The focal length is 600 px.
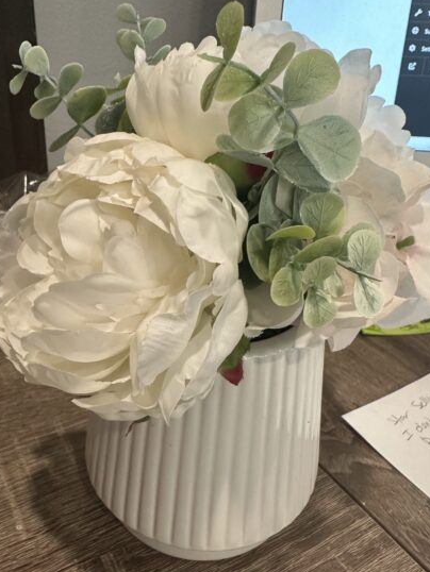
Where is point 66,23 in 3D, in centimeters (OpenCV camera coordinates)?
(-20, -35, 81)

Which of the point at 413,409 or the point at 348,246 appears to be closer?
the point at 348,246

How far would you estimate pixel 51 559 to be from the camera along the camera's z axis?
0.41 m

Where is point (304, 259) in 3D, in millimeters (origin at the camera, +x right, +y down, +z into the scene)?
(41, -12, 270)

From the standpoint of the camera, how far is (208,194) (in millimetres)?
264

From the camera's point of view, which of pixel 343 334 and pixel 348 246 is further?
pixel 343 334

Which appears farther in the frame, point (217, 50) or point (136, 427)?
point (136, 427)

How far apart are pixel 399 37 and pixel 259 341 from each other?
1.66ft

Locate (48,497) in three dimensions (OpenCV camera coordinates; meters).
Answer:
(-0.13, 0.16, 0.45)

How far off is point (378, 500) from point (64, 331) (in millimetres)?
331

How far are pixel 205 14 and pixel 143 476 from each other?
715 millimetres

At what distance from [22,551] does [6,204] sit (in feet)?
1.63

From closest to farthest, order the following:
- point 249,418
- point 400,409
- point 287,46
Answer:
point 287,46 < point 249,418 < point 400,409

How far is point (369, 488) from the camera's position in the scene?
486mm

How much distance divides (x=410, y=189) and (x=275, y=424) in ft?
0.53

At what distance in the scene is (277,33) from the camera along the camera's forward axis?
31 centimetres

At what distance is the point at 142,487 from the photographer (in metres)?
0.38

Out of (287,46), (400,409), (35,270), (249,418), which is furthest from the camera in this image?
(400,409)

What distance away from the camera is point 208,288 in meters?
0.25

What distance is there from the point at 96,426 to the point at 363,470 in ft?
0.78

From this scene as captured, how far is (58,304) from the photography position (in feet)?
0.88

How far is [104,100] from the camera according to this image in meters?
0.36

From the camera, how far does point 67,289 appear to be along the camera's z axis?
0.26 metres
